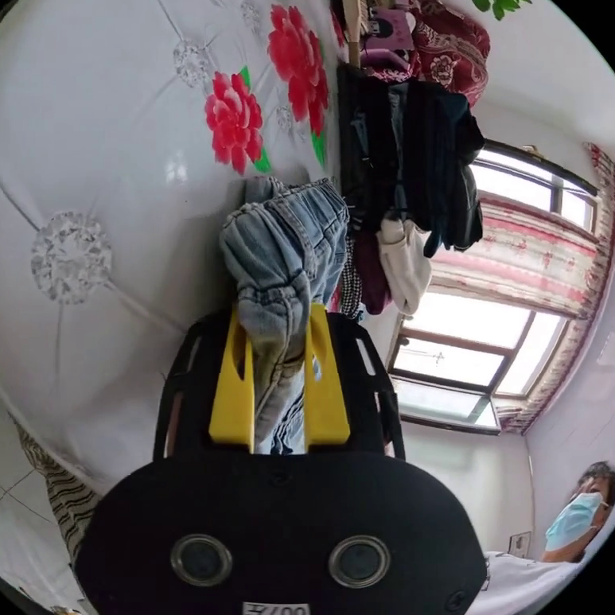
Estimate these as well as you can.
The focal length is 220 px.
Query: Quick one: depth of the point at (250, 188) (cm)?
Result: 12.9 cm from the camera.
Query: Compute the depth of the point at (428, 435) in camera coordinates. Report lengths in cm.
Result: Looks like 195.0 cm.
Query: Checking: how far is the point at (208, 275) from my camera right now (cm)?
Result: It's roughly 11.2 cm from the lens.
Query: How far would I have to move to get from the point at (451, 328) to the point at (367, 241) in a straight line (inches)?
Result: Roughly 78.4 in in a straight line.
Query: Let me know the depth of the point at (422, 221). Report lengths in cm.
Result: Estimated at 37.5 cm.
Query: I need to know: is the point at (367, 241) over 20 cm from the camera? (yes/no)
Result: Yes
